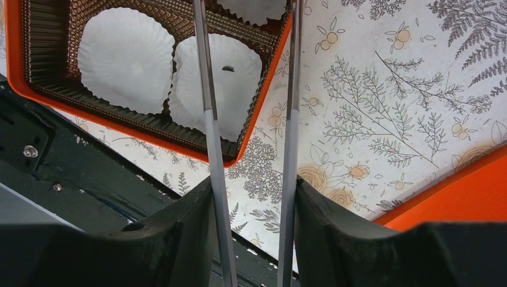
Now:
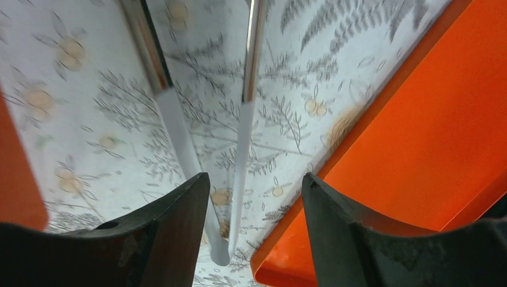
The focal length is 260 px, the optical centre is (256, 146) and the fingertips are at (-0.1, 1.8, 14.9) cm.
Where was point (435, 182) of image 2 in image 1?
out of view
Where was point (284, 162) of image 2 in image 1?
[416, 164]
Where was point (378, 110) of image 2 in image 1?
[504, 154]
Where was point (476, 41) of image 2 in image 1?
out of view
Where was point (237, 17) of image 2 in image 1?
[437, 50]
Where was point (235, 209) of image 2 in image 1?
[362, 186]
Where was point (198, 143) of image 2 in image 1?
[367, 125]
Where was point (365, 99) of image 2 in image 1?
[501, 139]
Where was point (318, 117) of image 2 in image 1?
[458, 139]
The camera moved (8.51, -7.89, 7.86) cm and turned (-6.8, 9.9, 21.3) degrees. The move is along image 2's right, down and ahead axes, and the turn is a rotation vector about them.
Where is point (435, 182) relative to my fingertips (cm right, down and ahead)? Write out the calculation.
Match in image 1: out of view, so can't triangulate
Depth ≈ 25.6 cm
Right of the camera ≈ 18.0 cm
Down from the camera ≈ 3.6 cm
Offset = (right, down, depth) − fingertips = (18.0, 3.6, 25.6) − (-0.1, 1.8, 14.9) = (18.1, 1.8, 10.7) cm
If I closed now, would that point be between the fingertips? no
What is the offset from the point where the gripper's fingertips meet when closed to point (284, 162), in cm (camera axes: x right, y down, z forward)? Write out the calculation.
Match in image 1: (416, 164)
Lens distortion: small
With the camera's turn undone = (416, 164) rotated by (6.8, -9.9, -21.3) degrees = (352, 86)
Parallax in y = 86 − 162 = -76 px
Pixels from centre = 86 − 146 = -60 px
Depth = (focal length × move down − pixels from centre × move ahead) / parallax = (260 × (-7.89) − (-60) × 7.86) / (-76) = (-2051.4 − (-471.6)) / (-76) = -1579.8 / (-76) = 20.8 cm
Right of the camera = (x − centre x) × depth / focal length = (284 − 256) × 20.8 / 260 = 2.2 cm
Down from the camera = (y − centre y) × depth / focal length = (162 − 146) × 20.8 / 260 = 1.3 cm
Offset = (right, down, depth) − fingertips = (2.2, 1.3, 20.8) − (-0.1, 1.8, 14.9) = (2.3, -0.5, 5.9) cm
If I closed now, would that point be between the fingertips? no
